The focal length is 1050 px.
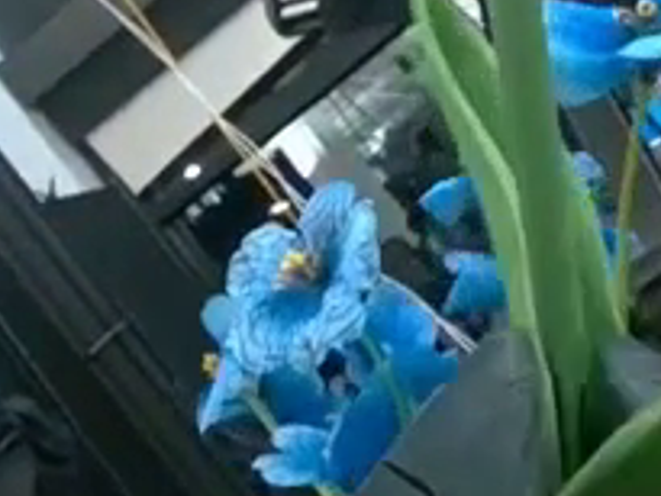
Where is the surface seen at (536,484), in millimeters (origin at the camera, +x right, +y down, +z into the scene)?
(15, 17, 76)

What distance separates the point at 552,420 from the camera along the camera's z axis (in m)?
0.09

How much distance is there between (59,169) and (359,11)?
323.0 centimetres

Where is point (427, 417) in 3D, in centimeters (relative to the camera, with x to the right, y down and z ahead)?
(0.8, 1.3, 8.4)

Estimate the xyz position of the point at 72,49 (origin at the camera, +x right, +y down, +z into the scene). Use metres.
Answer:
(-0.853, -0.674, 3.638)

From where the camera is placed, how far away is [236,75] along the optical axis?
3588mm

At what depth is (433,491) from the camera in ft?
0.23

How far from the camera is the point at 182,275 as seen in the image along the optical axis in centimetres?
350.9

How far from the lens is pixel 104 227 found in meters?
3.22

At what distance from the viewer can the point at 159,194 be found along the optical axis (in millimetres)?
3755

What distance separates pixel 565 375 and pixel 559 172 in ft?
0.07

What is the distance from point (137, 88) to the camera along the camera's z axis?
366.0cm

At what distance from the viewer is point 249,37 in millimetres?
3555

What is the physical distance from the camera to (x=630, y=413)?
0.09 m
